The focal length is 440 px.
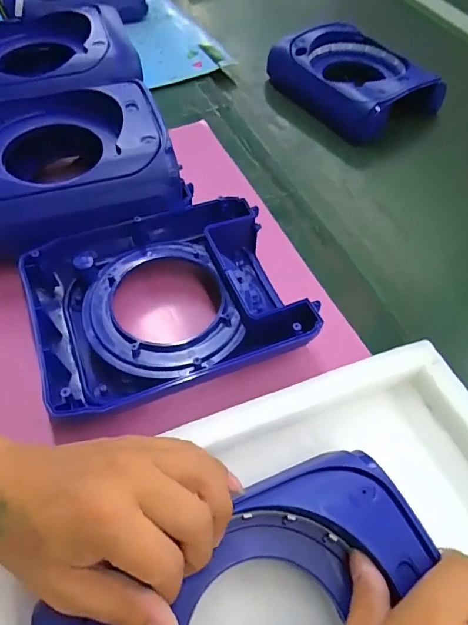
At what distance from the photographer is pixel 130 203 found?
1.339 ft

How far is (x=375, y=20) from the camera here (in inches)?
49.67

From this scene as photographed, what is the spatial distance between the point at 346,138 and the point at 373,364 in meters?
0.420

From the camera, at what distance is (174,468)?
0.814ft

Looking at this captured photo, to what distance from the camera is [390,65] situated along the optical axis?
0.717 meters

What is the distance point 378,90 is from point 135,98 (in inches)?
13.72

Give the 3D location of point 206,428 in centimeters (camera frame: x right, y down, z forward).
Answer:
(-2.0, 8.4, 32.0)

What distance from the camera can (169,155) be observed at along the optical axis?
16.75 inches

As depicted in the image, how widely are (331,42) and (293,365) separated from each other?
577 millimetres

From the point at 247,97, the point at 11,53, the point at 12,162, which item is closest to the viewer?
the point at 12,162

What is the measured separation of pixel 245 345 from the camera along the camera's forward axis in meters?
0.369

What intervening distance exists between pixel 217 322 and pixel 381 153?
44.5 centimetres

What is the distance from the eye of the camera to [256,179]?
55.4cm

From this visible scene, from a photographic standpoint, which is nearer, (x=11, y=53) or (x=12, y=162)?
(x=12, y=162)

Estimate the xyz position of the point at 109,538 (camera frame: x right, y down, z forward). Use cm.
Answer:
(-6.0, 10.8, 21.2)

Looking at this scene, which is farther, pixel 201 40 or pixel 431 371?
pixel 201 40

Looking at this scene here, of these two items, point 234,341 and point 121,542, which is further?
point 234,341

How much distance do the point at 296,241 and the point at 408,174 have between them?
0.268 m

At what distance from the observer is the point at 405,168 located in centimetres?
67.4

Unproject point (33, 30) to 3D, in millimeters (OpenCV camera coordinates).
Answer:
(-253, -354, 558)

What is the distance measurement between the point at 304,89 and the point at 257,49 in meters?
0.552

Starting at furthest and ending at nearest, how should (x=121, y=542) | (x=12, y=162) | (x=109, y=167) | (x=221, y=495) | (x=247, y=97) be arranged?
(x=247, y=97) → (x=12, y=162) → (x=109, y=167) → (x=221, y=495) → (x=121, y=542)

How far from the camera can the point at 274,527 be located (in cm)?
28.5
